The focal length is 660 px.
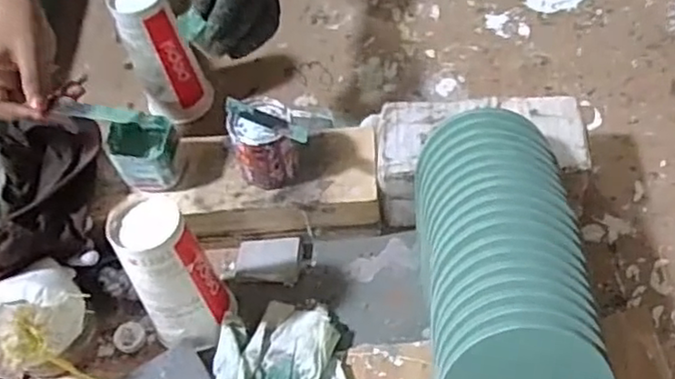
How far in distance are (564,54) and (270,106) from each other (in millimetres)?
451

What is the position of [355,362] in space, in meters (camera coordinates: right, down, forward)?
(0.020, 0.177, 0.665)

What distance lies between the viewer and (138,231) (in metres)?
0.600

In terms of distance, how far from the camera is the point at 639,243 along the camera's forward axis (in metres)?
0.712

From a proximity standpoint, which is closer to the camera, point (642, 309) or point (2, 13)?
point (642, 309)

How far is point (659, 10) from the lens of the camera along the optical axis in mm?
950

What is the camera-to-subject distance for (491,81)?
0.898 m

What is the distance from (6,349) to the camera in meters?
0.603

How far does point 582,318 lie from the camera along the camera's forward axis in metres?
0.510

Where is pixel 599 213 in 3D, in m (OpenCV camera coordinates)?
(0.309, 0.028, 0.745)

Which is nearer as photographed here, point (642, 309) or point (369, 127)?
point (642, 309)

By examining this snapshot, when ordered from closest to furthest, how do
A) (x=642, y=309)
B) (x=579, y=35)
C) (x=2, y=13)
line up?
(x=642, y=309) → (x=2, y=13) → (x=579, y=35)

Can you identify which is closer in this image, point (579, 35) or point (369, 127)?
point (369, 127)

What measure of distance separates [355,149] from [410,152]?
7.1cm

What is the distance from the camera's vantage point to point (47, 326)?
64.0 cm

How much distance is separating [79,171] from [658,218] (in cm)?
65.2

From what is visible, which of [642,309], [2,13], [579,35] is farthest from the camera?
[579,35]

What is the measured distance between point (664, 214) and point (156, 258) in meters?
0.554

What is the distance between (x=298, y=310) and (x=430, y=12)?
524mm

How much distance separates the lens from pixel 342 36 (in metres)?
0.998

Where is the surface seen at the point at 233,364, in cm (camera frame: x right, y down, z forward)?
(-10.0, 17.4, 65.7)

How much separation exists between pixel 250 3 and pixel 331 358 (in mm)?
375

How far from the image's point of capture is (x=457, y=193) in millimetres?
605
